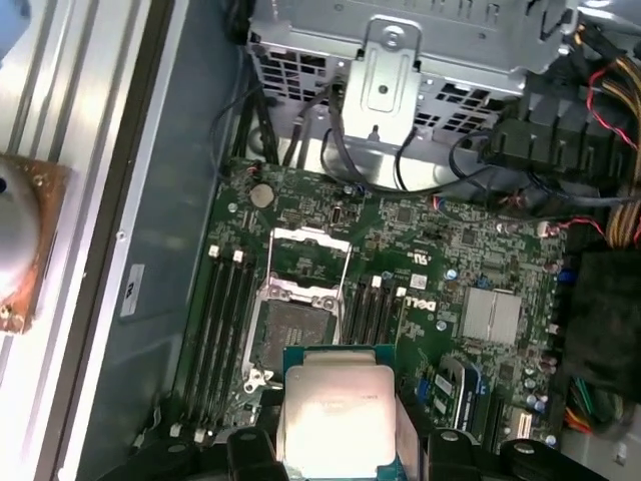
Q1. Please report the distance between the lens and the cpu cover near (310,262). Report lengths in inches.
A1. The distance between the lens and the cpu cover near (310,262) is 13.4 inches.

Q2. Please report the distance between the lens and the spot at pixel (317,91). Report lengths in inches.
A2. The distance between the lens and the spot at pixel (317,91) is 13.0 inches.

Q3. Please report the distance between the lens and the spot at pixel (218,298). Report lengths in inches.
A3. The distance between the lens and the spot at pixel (218,298) is 13.2 inches.

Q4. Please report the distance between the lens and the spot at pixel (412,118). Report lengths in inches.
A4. The distance between the lens and the spot at pixel (412,118) is 10.5 inches.

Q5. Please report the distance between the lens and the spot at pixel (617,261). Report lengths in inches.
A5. The distance between the lens and the spot at pixel (617,261) is 10.9 inches.

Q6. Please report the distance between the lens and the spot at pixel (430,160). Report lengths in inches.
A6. The distance between the lens and the spot at pixel (430,160) is 14.2 inches.

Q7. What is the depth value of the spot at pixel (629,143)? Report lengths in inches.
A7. Looking through the camera, the spot at pixel (629,143) is about 10.4 inches away.

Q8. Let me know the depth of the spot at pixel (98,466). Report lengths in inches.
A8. The spot at pixel (98,466) lies at roughly 9.2 inches from the camera.

